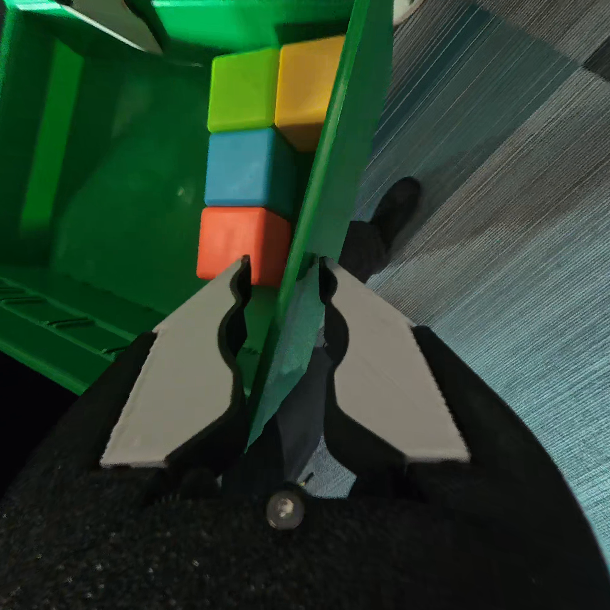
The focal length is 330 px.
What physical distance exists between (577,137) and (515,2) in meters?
0.38

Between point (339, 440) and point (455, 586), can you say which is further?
point (339, 440)

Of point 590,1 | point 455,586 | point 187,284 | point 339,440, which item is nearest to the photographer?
point 455,586

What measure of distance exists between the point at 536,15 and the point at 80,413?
1229mm

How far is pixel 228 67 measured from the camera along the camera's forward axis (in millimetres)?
174

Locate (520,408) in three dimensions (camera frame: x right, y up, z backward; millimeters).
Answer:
(564, -271, -925)

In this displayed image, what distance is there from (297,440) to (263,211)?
43.8 cm

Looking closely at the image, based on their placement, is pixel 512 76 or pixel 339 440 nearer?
pixel 339 440

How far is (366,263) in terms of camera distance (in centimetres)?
87.1

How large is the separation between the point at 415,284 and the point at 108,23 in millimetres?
943

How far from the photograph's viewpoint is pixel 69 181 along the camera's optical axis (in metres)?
0.27

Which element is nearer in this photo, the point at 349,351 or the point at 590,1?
the point at 349,351

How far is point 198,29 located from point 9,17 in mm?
157

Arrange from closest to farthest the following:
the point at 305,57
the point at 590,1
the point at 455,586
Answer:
the point at 455,586 → the point at 305,57 → the point at 590,1

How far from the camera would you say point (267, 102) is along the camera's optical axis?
0.17 m

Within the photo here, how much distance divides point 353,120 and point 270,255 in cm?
8.2

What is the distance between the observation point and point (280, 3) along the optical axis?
0.16 m

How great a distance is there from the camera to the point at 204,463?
0.07 meters

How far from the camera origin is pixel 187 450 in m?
0.06

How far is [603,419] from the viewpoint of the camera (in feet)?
2.80

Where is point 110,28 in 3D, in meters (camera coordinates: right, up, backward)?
(-0.116, 0.164, -0.187)

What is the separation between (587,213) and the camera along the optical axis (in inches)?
32.70

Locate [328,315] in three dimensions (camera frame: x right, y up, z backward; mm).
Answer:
(7, -3, -107)
